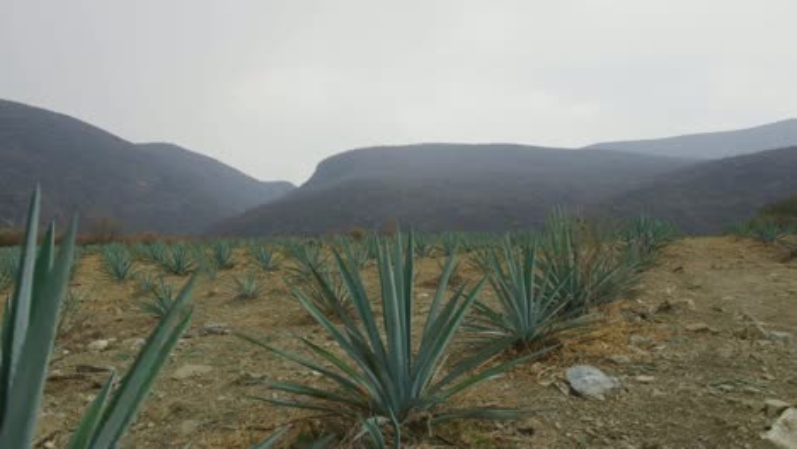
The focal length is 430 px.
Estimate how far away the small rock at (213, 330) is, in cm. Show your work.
Edge pixels: (200, 330), (229, 329)
Actual size ≈ 22.9 cm
Size in the image = √((229 − 200)² + (330 − 329)²) = 29 px
Depth = focal length × actual size ÷ size in the image = 430 × 22.9 ÷ 29 = 339.6 cm
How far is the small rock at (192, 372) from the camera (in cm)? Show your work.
Edge pixels: (172, 376), (212, 367)
Actual size ≈ 24.2 cm
Size in the image = √((212 − 172)² + (376 − 367)²) = 41 px
Depth = focal length × actual size ÷ size in the image = 430 × 24.2 ÷ 41 = 253.8 cm
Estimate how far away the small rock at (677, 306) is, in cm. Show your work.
Edge pixels: (654, 308), (694, 302)
Actual size ≈ 30.1 cm
Size in the image = √((694 − 654)² + (308 − 302)²) = 40 px
Depth = focal length × actual size ÷ size in the image = 430 × 30.1 ÷ 40 = 323.6 cm
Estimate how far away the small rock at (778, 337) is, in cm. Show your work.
Edge pixels: (767, 335), (793, 338)
Actual size ≈ 15.0 cm
Size in the image = √((793 − 767)² + (338 − 335)²) = 26 px
Depth = focal length × actual size ÷ size in the image = 430 × 15.0 ÷ 26 = 248.1 cm
